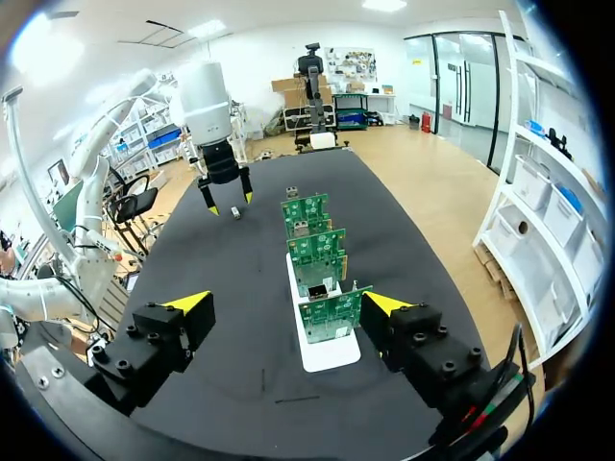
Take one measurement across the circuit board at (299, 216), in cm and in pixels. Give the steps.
Real span ≈ 5.7 cm
Edge pixels: (285, 220), (324, 212)
Span in the image = √((324 - 285)² + (220 - 212)²) = 40 px
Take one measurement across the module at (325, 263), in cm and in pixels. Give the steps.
Real span ≈ 6.6 cm
Edge pixels: (294, 270), (346, 259)
Span in the image = √((346 - 294)² + (270 - 259)²) = 53 px
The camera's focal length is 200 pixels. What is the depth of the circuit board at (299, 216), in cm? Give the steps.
Depth = focal length × real span / span in the image = 200 × 5.7 / 40 = 28.5 cm
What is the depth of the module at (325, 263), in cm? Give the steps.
Depth = focal length × real span / span in the image = 200 × 6.6 / 53 = 24.9 cm
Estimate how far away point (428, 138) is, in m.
2.856
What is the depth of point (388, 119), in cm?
361.2
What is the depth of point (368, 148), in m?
2.658
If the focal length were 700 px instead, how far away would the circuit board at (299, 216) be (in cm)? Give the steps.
Depth = focal length × real span / span in the image = 700 × 5.7 / 40 = 99.8 cm
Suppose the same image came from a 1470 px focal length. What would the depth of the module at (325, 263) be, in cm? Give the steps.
Depth = focal length × real span / span in the image = 1470 × 6.6 / 53 = 183.1 cm
